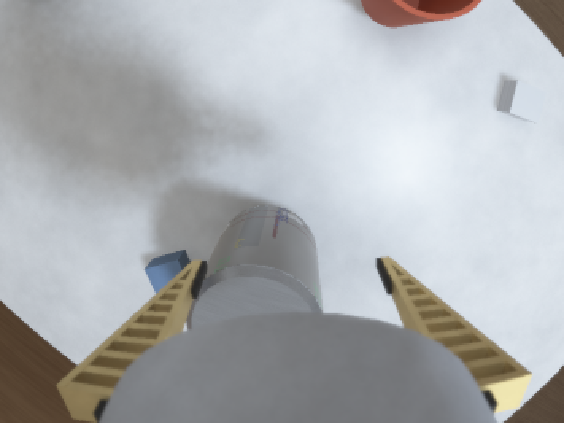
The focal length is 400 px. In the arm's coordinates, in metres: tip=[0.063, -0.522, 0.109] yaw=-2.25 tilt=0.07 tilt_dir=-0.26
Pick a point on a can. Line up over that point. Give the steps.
Can: pixel (259, 269)
Spot straight below the gripper: (294, 181)
Error right in the picture ≈ -0.017 m
Error up in the picture ≈ -0.019 m
Picture right, in the arm's axes = (cos(yaw), sin(yaw)) = (cos(-2.25), sin(-2.25)) = (-0.628, -0.778)
Picture up, in the arm's axes = (-sin(yaw), cos(yaw)) = (0.778, -0.628)
Move = error right * picture right + error up * picture up = -0.017 * (-0.628, -0.778) + (-0.019) * (0.778, -0.628) = (-0.004, 0.025) m
Goal = tip + move = (0.063, -0.522) + (-0.004, 0.025) = (0.059, -0.497) m
Length of the move = sqrt((-0.004)^2 + 0.025^2) = 0.025 m
Already lined up (within 0.02 m)? 0.025 >= 0.02, so no
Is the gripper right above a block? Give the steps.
Block: pixel (166, 267)
Spot straight below the gripper: (294, 181)
Error right in the picture ≈ -0.098 m
Error up in the picture ≈ -0.061 m
Picture right, in the arm's axes = (cos(yaw), sin(yaw)) = (cos(-2.25), sin(-2.25)) = (-0.628, -0.778)
Picture up, in the arm's axes = (-sin(yaw), cos(yaw)) = (0.778, -0.628)
Move = error right * picture right + error up * picture up = -0.098 * (-0.628, -0.778) + (-0.061) * (0.778, -0.628) = (0.014, 0.115) m
Goal = tip + move = (0.063, -0.522) + (0.014, 0.115) = (0.077, -0.407) m
Length of the move = sqrt(0.014^2 + 0.115^2) = 0.116 m
Lined up (within 0.02 m)? 0.116 >= 0.02, so no
